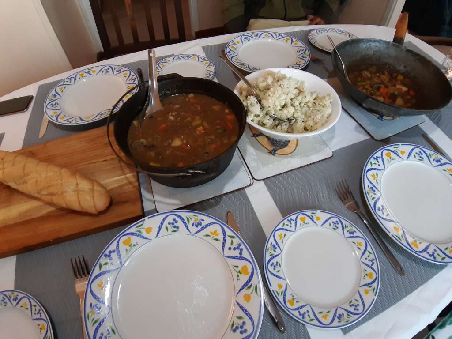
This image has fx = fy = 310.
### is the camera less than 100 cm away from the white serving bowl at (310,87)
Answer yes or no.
yes

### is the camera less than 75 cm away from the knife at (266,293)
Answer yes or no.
yes

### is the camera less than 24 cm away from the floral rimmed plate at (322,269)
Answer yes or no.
no

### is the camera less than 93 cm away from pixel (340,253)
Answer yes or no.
yes

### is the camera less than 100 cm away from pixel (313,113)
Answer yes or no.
yes

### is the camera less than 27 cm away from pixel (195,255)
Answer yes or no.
no

